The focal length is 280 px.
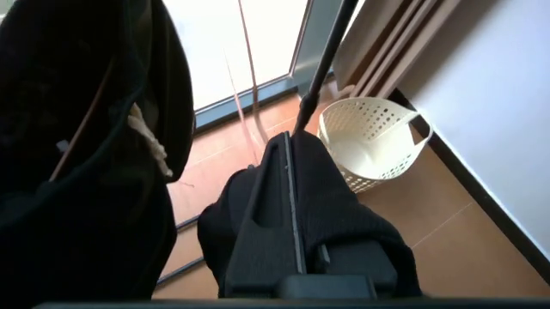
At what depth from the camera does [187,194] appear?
1.177m

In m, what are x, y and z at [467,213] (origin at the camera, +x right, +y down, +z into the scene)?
(0.947, 0.281, 1.341)

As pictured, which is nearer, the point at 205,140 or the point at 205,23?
the point at 205,23

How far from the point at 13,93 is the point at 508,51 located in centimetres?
135.1

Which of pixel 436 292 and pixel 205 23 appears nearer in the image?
pixel 205 23

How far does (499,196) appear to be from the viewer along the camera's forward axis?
4.198 feet

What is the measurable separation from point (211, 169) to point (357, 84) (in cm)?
78.2

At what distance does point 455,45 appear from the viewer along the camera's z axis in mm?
1121

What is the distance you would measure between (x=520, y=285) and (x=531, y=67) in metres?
0.956

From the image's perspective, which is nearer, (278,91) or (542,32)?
(542,32)

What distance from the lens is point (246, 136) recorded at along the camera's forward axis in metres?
1.304

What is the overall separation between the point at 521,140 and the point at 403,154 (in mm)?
464

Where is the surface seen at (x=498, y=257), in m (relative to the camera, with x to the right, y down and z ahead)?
(1.041, 0.472, 1.275)

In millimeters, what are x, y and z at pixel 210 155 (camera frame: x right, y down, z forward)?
(-281, 0, 1251)

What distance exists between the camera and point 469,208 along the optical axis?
1.353 meters

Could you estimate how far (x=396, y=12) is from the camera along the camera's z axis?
0.989m

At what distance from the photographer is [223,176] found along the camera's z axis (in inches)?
48.44

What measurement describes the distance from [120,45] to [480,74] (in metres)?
1.308

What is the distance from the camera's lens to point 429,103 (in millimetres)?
1342

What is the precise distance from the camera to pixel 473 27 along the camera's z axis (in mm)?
1045

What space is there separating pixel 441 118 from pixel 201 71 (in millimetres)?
1126
